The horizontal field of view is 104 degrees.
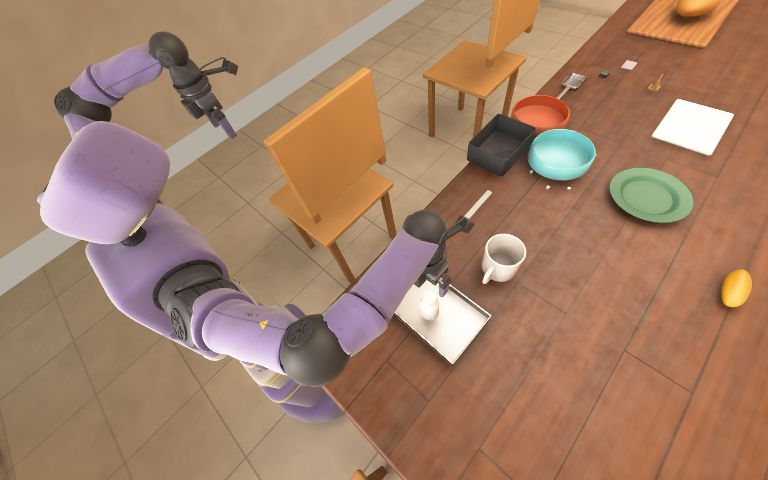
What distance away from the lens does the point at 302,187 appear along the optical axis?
40.10 inches

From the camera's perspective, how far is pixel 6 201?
2.08m

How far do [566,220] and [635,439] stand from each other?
52.5 centimetres

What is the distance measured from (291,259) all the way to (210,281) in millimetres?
1375

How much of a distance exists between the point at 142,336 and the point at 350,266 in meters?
1.24

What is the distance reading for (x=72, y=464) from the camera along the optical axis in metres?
1.43

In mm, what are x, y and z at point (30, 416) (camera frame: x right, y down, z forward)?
(-1834, 916, 1577)

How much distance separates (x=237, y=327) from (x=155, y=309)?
0.22 meters

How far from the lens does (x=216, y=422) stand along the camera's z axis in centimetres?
143.6

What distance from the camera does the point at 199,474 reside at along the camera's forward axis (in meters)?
1.34

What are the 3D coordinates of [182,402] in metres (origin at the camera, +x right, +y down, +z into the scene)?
(-0.999, 0.805, 1.506)

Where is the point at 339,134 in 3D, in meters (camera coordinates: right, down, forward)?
(-0.149, -0.353, 1.016)

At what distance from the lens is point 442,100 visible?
2.45m

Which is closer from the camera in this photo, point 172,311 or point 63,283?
point 172,311

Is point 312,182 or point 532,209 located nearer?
point 532,209

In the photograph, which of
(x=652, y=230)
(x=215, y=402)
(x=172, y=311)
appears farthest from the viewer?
(x=215, y=402)

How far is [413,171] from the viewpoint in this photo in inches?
82.38

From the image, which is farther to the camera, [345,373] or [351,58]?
[351,58]

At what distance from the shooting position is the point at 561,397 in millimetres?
651

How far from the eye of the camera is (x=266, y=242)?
195.1cm

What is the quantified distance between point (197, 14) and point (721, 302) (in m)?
3.30

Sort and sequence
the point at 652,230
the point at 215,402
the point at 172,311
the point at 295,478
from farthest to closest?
the point at 215,402, the point at 295,478, the point at 652,230, the point at 172,311

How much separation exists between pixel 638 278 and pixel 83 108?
1.28 m
